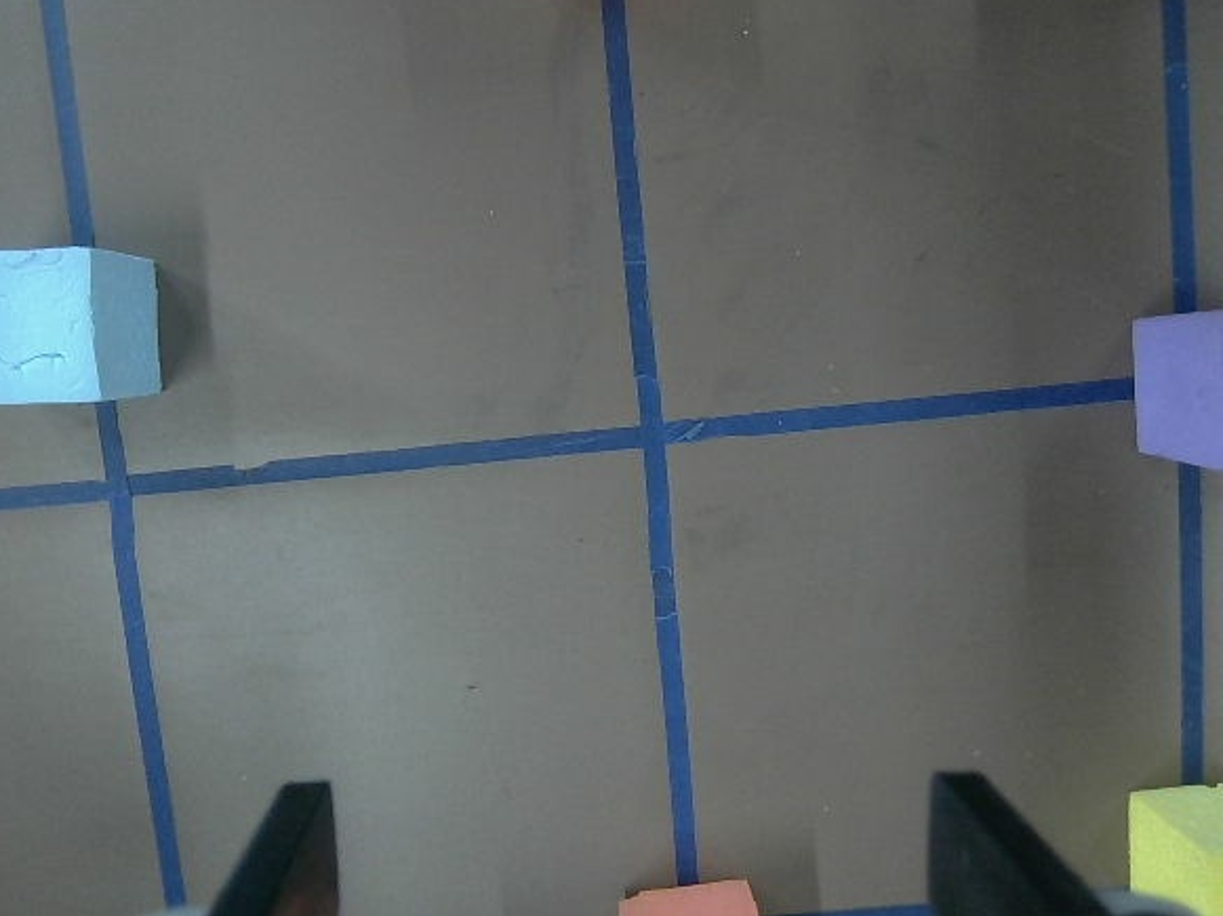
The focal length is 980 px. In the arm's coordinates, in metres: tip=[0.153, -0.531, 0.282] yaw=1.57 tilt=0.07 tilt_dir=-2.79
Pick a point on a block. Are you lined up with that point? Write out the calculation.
Block: at (51, 325)
Going straight down, the gripper lands at: (597, 543)
Error right in the image ≈ -0.212 m
Error up in the image ≈ 0.099 m
Image right, in the arm's axes = (cos(yaw), sin(yaw)) = (cos(1.57), sin(1.57)) = (0.001, 1.000)
Image up, in the arm's axes = (-sin(yaw), cos(yaw)) = (-1.000, 0.001)
Move = error right * image right + error up * image up = -0.212 * (0.001, 1.000) + 0.099 * (-1.000, 0.001) = (-0.099, -0.212) m
Target = tip + move = (0.153, -0.531) + (-0.099, -0.212) = (0.054, -0.743) m
Distance to move = sqrt((-0.099)^2 + (-0.212)^2) = 0.234 m
Lined up (within 0.02 m)? 0.234 >= 0.02, so no
